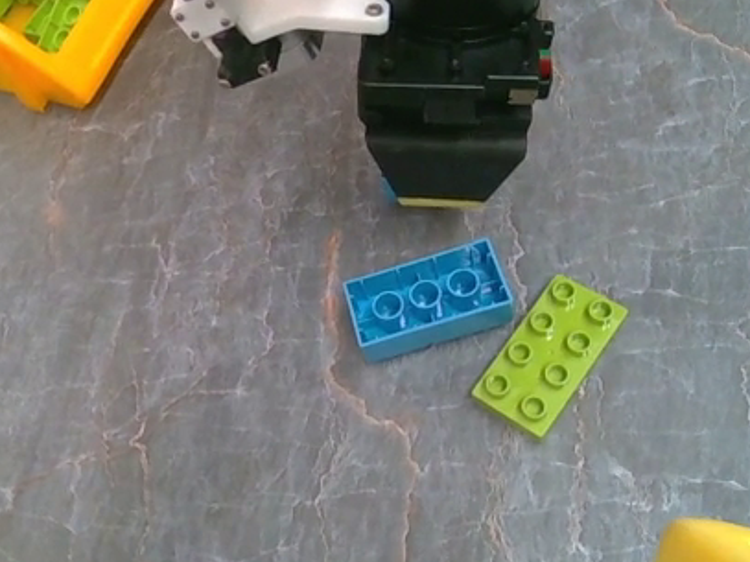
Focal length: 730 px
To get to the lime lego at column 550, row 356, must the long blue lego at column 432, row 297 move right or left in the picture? right
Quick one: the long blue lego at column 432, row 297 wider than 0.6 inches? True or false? true
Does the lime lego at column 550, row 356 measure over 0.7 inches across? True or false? true
